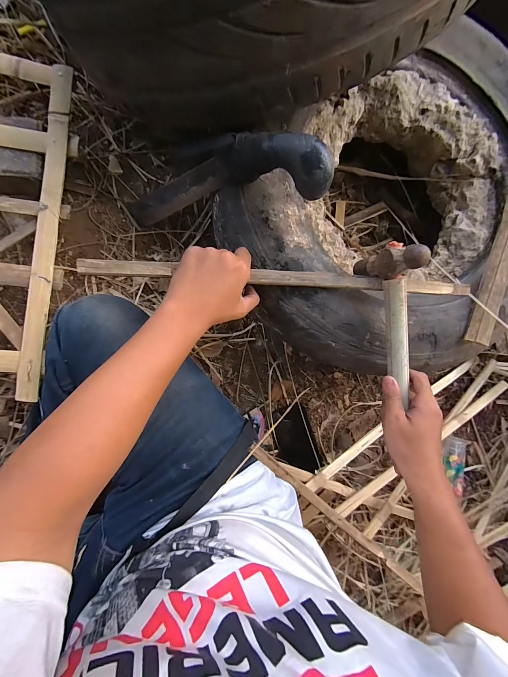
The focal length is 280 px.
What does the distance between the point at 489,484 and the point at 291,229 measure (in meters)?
0.773

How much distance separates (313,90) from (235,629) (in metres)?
0.506

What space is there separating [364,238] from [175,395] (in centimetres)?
50.2

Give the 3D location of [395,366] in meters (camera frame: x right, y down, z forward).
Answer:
(0.178, 0.036, 0.353)

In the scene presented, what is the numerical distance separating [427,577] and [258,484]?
0.736ft

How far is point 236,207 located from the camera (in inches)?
14.44

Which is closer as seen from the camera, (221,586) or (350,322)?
(221,586)

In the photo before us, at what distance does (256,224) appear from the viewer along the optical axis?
0.360 meters

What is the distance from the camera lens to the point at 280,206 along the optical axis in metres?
0.363

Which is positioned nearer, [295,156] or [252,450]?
[295,156]

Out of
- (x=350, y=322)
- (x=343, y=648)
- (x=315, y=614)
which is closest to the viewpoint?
(x=343, y=648)

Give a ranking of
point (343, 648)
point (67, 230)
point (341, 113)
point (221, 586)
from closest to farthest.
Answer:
point (343, 648) → point (221, 586) → point (341, 113) → point (67, 230)

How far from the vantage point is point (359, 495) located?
525 millimetres

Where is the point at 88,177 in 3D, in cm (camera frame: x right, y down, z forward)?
(-30.5, -29.6, 51.3)

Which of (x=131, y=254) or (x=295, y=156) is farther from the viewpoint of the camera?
(x=131, y=254)

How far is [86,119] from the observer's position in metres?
0.521

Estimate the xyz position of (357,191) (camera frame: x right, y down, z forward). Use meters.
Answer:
(0.219, -0.310, 0.589)

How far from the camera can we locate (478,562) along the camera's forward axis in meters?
0.295

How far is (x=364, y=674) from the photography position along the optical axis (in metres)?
0.186

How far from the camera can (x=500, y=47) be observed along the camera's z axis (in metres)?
0.451

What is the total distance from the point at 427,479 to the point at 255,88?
1.515ft

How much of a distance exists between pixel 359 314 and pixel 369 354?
0.058m

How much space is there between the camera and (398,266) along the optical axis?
32.4 cm
